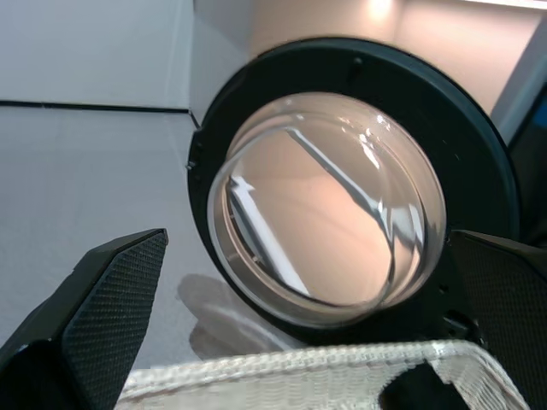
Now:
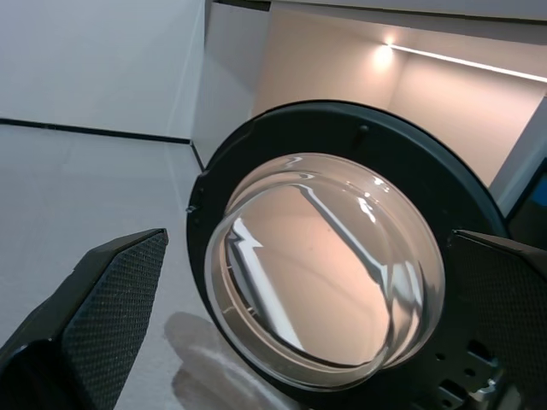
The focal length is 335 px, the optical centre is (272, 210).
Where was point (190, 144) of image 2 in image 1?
[189, 114]
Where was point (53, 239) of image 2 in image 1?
[61, 213]
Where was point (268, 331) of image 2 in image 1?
[274, 278]
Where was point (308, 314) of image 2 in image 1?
[312, 257]
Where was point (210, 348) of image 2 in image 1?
[223, 306]
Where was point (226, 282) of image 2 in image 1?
[230, 231]
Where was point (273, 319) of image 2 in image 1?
[277, 265]
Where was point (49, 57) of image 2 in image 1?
[35, 31]
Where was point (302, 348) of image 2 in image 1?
[307, 291]
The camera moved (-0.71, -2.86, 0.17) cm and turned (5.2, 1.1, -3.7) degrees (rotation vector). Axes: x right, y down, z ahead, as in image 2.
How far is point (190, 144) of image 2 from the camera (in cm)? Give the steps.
In image 1: (189, 114)
Lens distortion: small
Without the rotation = (189, 114) rotated by (-5.2, -1.1, 3.7) degrees = (189, 141)
Parallax in y = 141 − 144 = -3 px, too small to triangulate
Depth by eye ≈ 185.8 cm
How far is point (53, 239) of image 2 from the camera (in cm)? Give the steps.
In image 1: (61, 213)
Lens distortion: small
Without the rotation = (61, 213) rotated by (-5.2, -1.1, 3.7) degrees = (50, 230)
Parallax in y = 230 − 239 = -9 px, too small to triangulate
Depth by eye ≈ 97.7 cm
